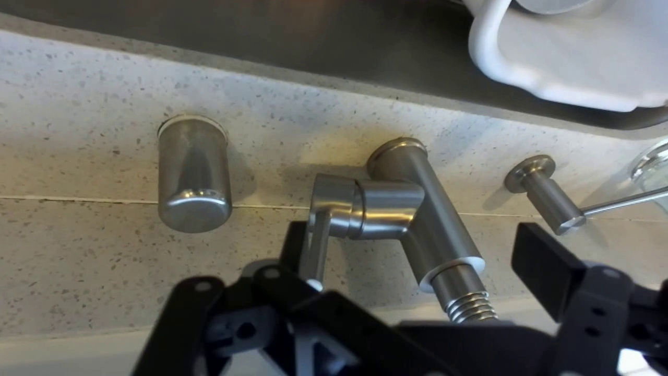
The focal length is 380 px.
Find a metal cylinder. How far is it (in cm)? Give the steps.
Pixel: (193, 171)
Edge pixels: (195, 115), (195, 232)
Apparent span = 232 - 115 = 117 px
Real span ≈ 7.7 cm
Distance = focal length × real span / apparent span = 380 × 7.7 / 117 = 25.0 cm
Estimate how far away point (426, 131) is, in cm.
31.7
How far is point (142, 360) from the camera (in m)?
0.081
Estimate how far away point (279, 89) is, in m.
0.254
